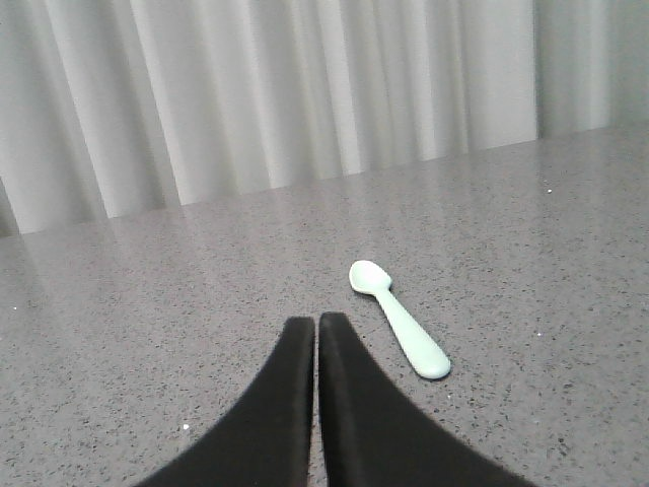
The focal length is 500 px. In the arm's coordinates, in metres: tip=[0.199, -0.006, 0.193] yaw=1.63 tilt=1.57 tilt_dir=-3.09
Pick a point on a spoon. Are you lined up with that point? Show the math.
Spoon: at (399, 318)
Spot straight below the gripper: below the picture
Offset right in the picture: about 0.048 m
Offset up in the picture: about 0.211 m
Picture right, in the arm's axes = (cos(yaw), sin(yaw)) = (cos(1.63), sin(1.63)) = (-0.059, 0.998)
Picture up, in the arm's axes = (-sin(yaw), cos(yaw)) = (-0.998, -0.059)
Move = offset right * picture right + offset up * picture up = 0.048 * (-0.059, 0.998) + 0.211 * (-0.998, -0.059) = (-0.213, 0.035) m
New position = tip + move = (0.199, -0.006) + (-0.213, 0.035) = (-0.014, 0.029) m
Distance to move = sqrt((-0.213)^2 + 0.035^2) = 0.216 m
Lined up (within 0.02 m)? 0.216 >= 0.02, so no
